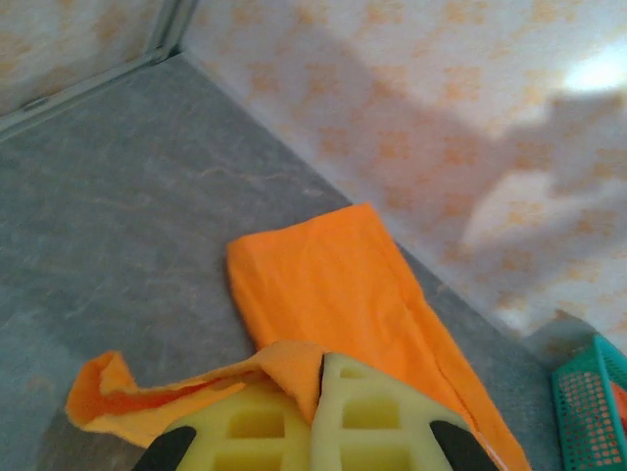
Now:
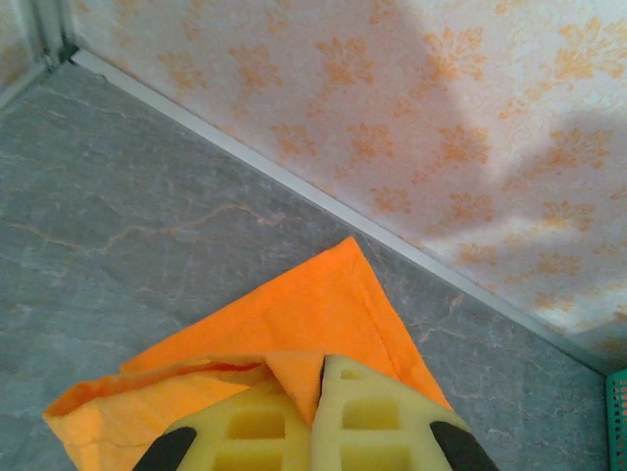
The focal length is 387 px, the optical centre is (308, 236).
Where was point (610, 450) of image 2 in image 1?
[559, 426]
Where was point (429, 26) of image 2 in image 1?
[448, 62]
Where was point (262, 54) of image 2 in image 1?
[330, 70]
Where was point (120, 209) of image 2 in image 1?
[211, 154]
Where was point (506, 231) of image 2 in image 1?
[481, 227]
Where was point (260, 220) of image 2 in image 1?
[305, 191]
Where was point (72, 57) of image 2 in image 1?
[175, 56]
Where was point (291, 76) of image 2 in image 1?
[347, 88]
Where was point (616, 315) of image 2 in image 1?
[557, 313]
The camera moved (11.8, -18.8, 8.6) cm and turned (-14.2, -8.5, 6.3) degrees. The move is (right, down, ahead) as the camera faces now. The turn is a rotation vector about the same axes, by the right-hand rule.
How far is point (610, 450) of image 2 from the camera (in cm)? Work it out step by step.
In image 1: (559, 426)
Lens distortion: small
With the camera's turn undone = (559, 426) rotated by (14.2, 8.5, -6.3) degrees = (640, 301)
Disparity in y = 301 - 450 = -149 px
Pixels from centre = 301 - 236 = 65 px
Depth = (focal length × move down - pixels from centre × move ahead) / disparity = (387 × (-18.8) - 65 × 8.6) / (-149) = (-7275.6 - 559) / (-149) = -7834.6 / (-149) = 52.6 cm
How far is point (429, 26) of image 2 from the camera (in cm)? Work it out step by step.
In image 1: (448, 62)
Lens distortion: small
With the camera's turn undone = (448, 62) rotated by (14.2, 8.5, -6.3) degrees = (518, -113)
Disparity in y = -113 - 26 = -139 px
Pixels from centre = -113 - 236 = -349 px
Depth = (focal length × move down - pixels from centre × move ahead) / disparity = (387 × (-18.8) - (-349) × 8.6) / (-139) = (-7275.6 - (-3001.4)) / (-139) = -4274.2 / (-139) = 30.7 cm
